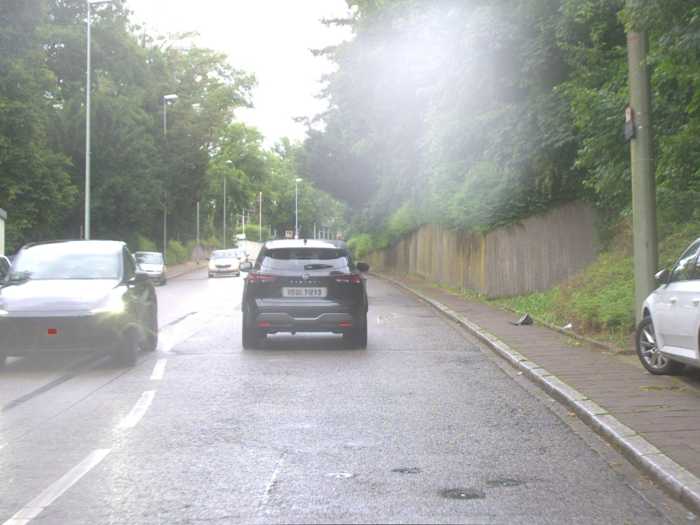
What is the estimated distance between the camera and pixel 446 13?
39851mm

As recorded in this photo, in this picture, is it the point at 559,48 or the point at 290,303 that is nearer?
the point at 290,303

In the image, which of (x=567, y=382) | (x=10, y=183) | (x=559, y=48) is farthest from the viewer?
(x=10, y=183)

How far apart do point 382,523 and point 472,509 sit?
616 mm

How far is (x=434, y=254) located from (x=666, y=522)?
5726cm

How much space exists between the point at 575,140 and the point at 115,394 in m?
18.4

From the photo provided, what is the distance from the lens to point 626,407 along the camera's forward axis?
13077mm

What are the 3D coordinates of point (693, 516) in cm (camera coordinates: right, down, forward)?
(199, 146, 866)

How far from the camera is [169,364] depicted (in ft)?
63.1

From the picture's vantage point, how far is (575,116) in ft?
106

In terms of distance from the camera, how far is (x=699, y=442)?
10.8 metres

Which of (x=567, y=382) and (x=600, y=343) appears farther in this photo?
(x=600, y=343)

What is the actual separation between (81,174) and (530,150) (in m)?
27.7

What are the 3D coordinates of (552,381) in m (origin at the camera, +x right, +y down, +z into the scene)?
(2.17, 1.27, 16.01)

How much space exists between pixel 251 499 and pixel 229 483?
644 mm

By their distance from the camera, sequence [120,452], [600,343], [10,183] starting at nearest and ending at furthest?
[120,452] < [600,343] < [10,183]

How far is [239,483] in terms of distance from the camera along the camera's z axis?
9741 millimetres

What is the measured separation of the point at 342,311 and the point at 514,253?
17492mm

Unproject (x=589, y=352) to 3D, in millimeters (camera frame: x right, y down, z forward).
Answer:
(3121, 1166, 19456)

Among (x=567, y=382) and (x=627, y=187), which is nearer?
(x=567, y=382)

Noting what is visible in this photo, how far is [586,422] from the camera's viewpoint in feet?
42.5

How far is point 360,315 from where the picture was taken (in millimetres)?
20801

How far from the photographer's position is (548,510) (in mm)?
8838
